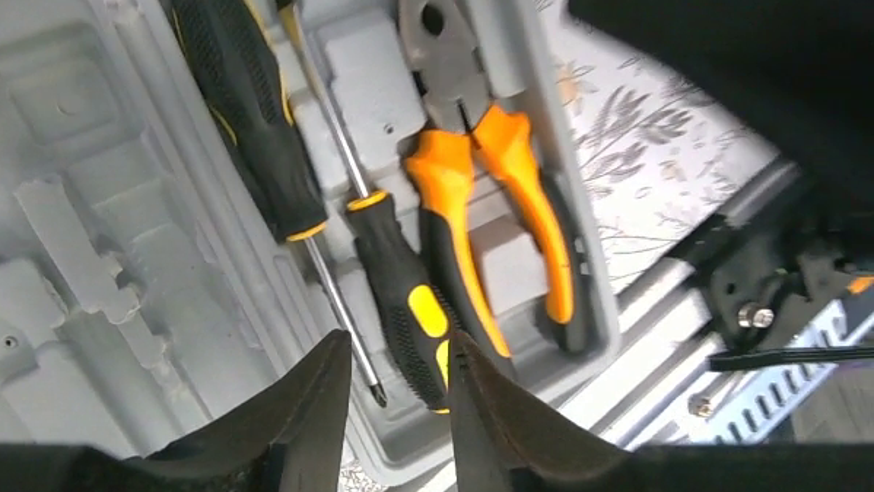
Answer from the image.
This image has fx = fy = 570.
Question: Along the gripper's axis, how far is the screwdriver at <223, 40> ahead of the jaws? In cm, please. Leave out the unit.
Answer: 7.8

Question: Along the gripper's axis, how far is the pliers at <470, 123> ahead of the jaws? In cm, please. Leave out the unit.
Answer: 8.6

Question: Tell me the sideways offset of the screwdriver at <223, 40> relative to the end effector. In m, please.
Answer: left 0.051

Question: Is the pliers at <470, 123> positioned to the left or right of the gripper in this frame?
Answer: right

